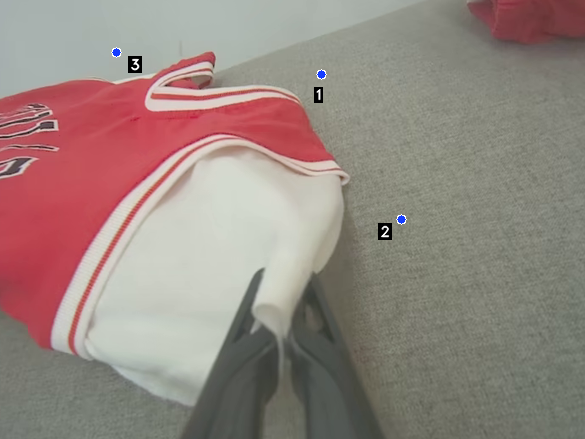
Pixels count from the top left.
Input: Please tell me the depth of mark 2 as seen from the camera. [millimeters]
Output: Roughly 179 mm.
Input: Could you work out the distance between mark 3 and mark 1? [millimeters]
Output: Roughly 382 mm.
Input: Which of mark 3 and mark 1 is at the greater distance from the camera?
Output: I'd go with mark 3.
